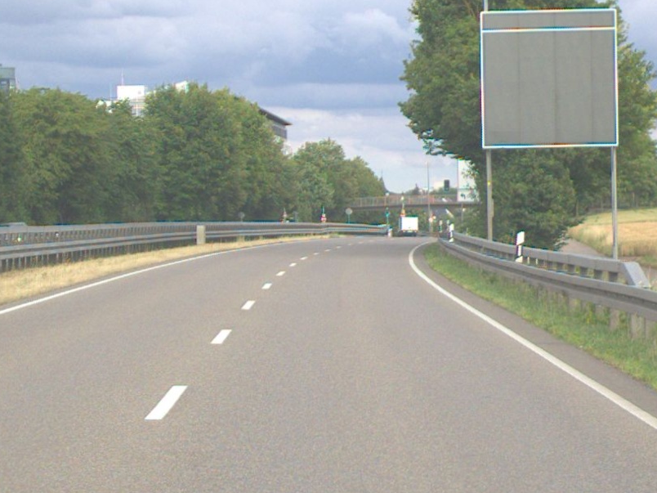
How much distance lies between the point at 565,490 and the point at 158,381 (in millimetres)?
9408

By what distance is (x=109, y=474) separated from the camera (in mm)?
15783

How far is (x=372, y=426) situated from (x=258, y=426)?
0.78m

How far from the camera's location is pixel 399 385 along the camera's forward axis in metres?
23.8

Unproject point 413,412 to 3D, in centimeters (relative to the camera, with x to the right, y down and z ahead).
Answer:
(63, 122, 2071)

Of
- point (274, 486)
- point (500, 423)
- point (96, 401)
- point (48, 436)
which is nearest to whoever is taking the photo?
point (274, 486)

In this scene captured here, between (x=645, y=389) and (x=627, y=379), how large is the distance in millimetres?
1605

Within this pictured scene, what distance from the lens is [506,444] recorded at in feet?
58.6

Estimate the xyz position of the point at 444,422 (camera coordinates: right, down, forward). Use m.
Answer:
(0.82, 1.24, 19.84)

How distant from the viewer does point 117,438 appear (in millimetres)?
18283

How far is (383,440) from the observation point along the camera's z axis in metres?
18.2

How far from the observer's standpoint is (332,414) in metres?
20.2

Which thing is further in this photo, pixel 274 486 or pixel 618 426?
pixel 618 426

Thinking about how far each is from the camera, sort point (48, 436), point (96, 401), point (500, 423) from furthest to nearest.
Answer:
point (96, 401) > point (500, 423) > point (48, 436)

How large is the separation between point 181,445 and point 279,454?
864 millimetres

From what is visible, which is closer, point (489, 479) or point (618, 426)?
point (489, 479)

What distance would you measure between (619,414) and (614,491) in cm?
554

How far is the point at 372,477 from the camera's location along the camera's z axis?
1561 cm

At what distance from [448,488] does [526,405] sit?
6.43 metres

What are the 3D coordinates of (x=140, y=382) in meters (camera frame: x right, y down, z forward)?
(-1.62, 1.15, 24.07)

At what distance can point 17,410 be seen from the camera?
20734 mm

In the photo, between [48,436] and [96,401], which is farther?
[96,401]

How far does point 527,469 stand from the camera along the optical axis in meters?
16.2
